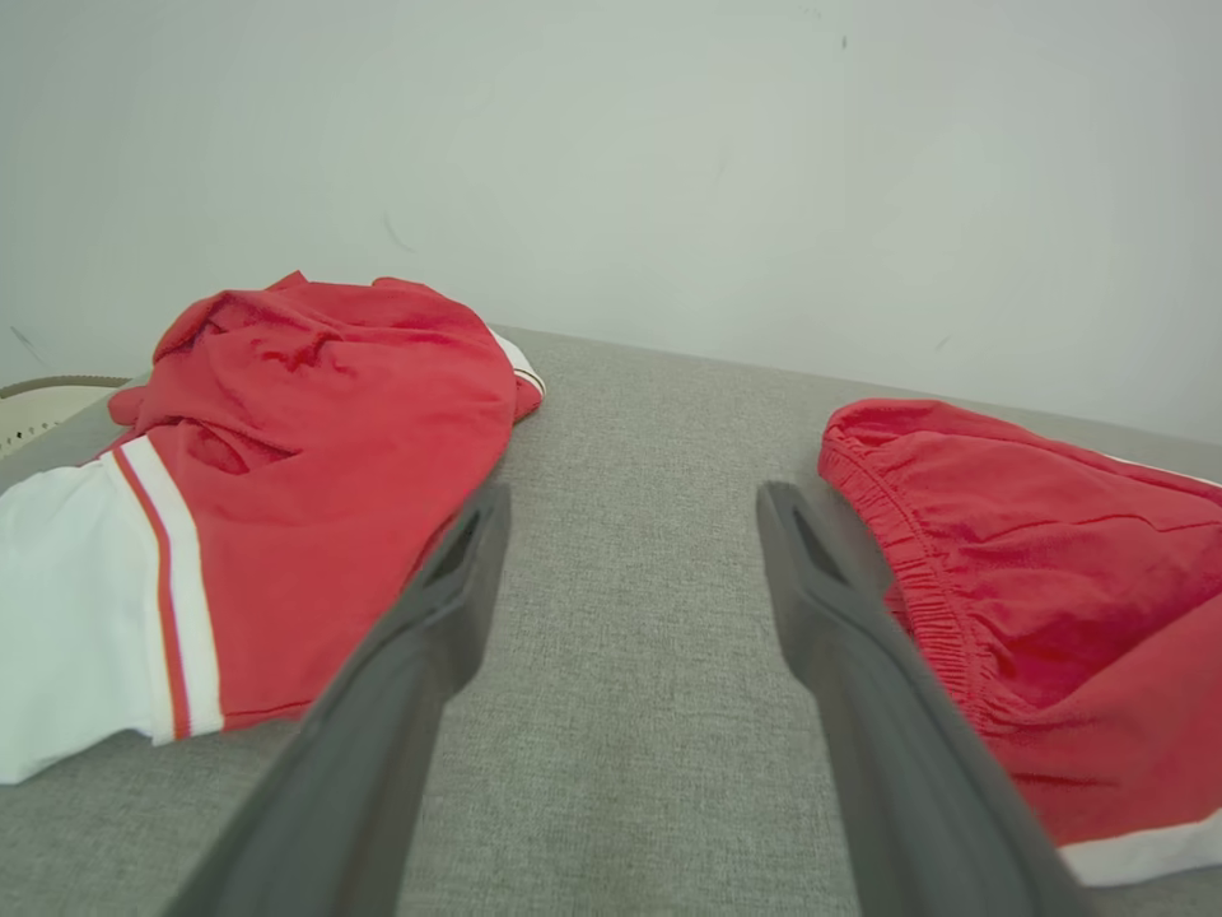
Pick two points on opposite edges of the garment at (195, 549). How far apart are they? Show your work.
Actual size ≈ 26.8 cm
Opposite edges: (5, 783), (412, 284)
Size in the image = √((412 - 5)² + (783 - 284)²) = 644 px
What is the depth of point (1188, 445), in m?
0.46
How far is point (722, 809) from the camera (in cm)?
17.7
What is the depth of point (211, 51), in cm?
55.2
